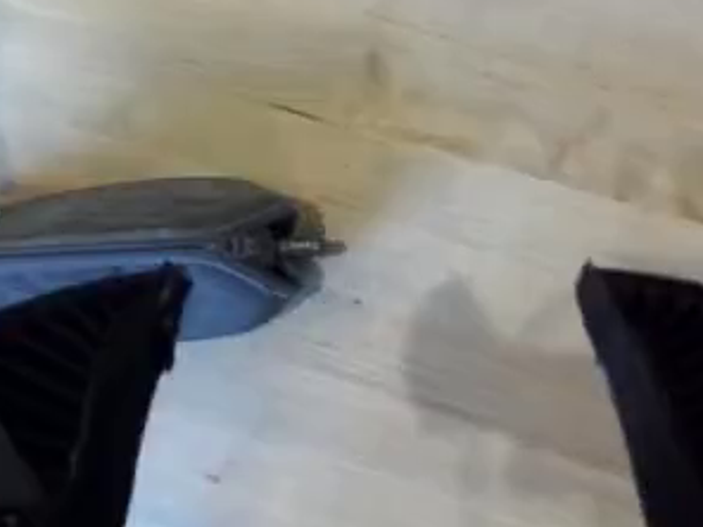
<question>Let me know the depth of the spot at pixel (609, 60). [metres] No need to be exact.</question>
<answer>0.48 metres</answer>
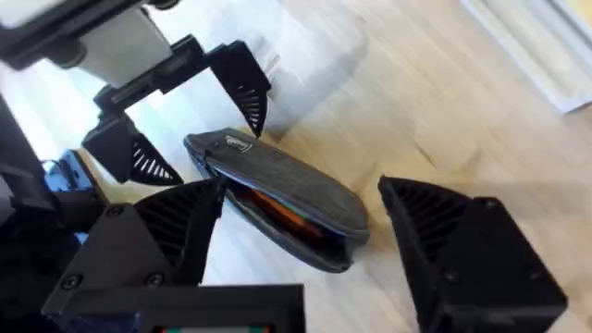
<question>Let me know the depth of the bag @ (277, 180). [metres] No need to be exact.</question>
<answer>0.35 metres</answer>
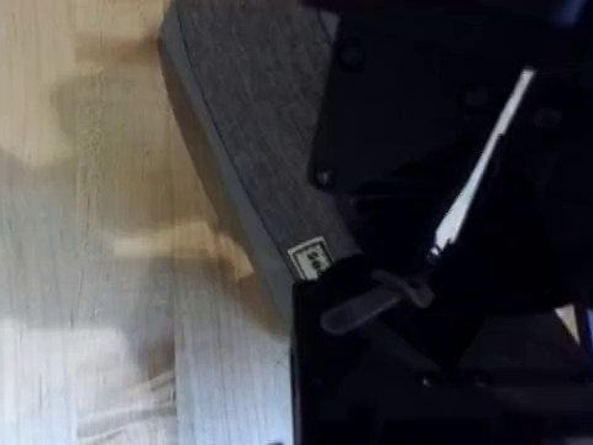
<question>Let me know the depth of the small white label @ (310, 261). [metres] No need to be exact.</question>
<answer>0.22 metres</answer>
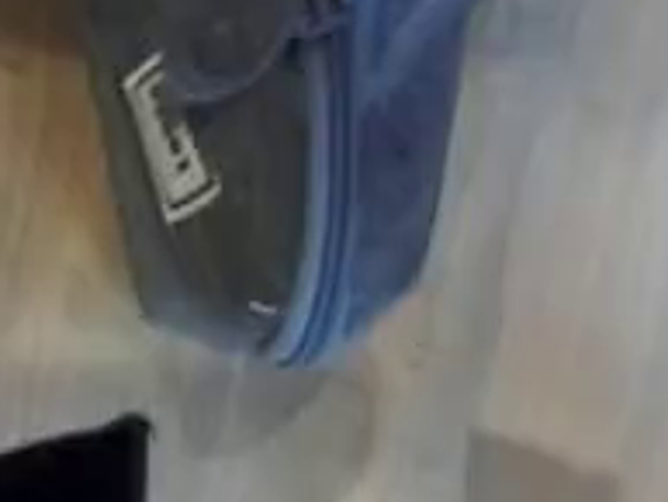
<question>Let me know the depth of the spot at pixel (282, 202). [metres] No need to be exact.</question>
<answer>0.27 metres</answer>
